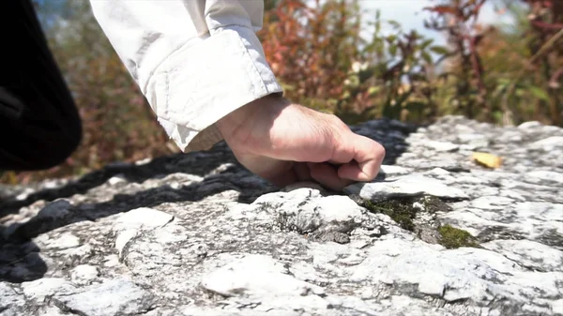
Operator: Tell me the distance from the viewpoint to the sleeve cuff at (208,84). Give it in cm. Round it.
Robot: Depth: 72 centimetres.
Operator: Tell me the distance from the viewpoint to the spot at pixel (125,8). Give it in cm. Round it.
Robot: Depth: 75 centimetres.
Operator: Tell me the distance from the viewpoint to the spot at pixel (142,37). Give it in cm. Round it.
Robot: Depth: 74 centimetres.
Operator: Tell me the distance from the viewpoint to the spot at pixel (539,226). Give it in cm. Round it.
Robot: Depth: 71 centimetres.
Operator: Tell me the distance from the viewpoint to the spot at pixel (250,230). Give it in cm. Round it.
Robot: Depth: 71 centimetres.
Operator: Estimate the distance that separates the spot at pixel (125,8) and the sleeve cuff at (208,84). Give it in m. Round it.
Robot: Straight line: 0.11 metres.
